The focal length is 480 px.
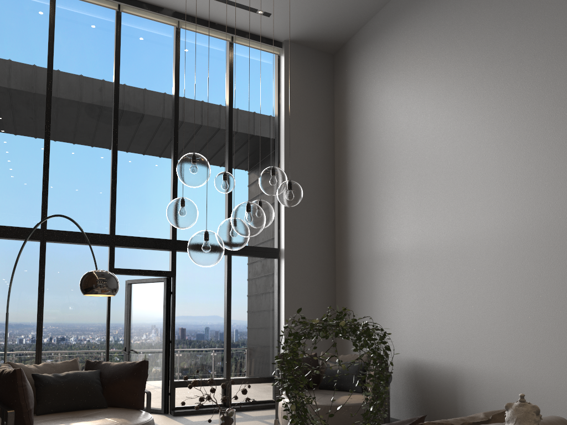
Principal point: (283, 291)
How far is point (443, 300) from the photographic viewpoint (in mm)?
5867

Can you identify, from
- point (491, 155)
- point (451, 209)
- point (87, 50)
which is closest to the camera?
point (491, 155)

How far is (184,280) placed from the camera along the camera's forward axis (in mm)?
7217

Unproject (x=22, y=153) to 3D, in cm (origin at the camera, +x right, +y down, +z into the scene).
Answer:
(-343, -182, 639)

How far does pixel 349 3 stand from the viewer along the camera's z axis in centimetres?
707

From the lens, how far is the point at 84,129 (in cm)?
675

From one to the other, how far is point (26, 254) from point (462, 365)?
5.62 meters

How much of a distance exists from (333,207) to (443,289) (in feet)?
9.48

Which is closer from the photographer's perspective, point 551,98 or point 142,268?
point 551,98

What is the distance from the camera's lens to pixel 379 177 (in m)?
7.10

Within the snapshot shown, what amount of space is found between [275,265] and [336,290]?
3.61 feet

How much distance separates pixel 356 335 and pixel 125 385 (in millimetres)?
4082

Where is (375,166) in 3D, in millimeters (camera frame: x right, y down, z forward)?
(1368, -1849, 7192)

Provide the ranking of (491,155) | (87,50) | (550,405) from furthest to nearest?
(87,50) > (491,155) > (550,405)

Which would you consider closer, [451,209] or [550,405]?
[550,405]

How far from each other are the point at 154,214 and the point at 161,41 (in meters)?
2.66

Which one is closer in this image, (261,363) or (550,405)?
(550,405)

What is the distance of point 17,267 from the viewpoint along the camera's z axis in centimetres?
626

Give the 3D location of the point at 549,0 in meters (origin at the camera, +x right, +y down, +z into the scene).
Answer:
(2.60, -2.85, 4.75)

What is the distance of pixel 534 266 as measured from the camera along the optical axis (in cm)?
479

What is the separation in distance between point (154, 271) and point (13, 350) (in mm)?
2047

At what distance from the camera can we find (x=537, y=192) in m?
4.79

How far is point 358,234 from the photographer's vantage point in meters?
7.53
